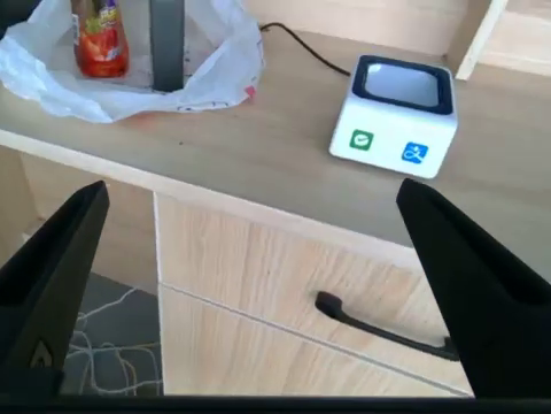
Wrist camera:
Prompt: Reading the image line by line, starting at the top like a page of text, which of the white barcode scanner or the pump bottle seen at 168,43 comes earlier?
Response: the pump bottle

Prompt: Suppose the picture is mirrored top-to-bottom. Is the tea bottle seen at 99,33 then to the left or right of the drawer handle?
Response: left

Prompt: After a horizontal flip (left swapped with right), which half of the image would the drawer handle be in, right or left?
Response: left

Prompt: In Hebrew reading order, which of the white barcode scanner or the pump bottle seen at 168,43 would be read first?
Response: the white barcode scanner

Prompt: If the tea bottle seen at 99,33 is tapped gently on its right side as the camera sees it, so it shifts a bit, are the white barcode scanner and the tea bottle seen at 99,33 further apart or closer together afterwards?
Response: further apart

